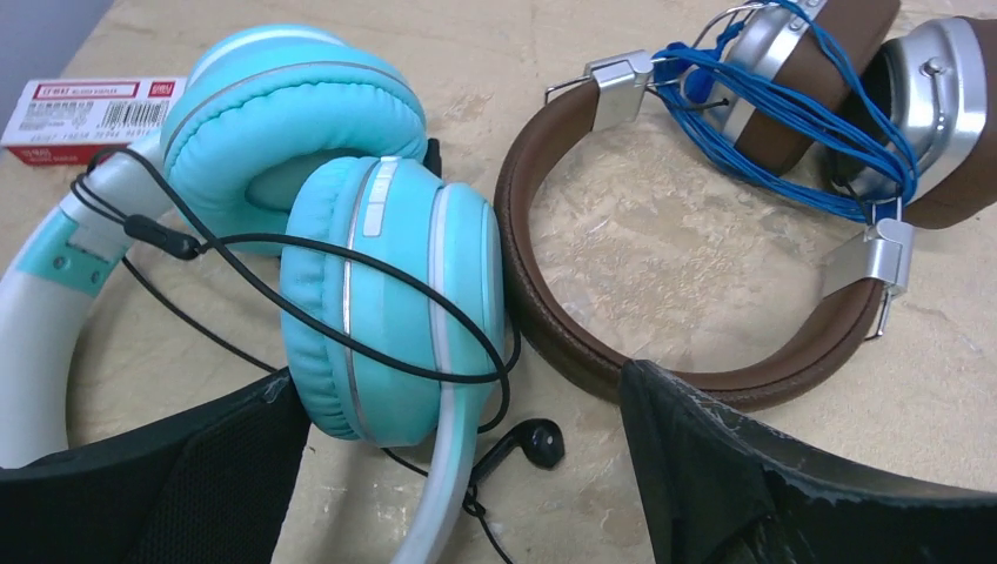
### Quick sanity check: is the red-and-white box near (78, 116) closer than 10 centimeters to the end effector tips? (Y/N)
N

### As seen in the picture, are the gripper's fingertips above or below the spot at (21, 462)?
In the picture, the gripper's fingertips are above the spot at (21, 462).

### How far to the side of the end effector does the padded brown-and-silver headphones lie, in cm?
Approximately 16.2 centimeters right.

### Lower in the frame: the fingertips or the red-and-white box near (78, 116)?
In the frame, the fingertips appear lower than the red-and-white box near (78, 116).

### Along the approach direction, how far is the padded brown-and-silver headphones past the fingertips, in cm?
Looks like 10.0 centimeters.

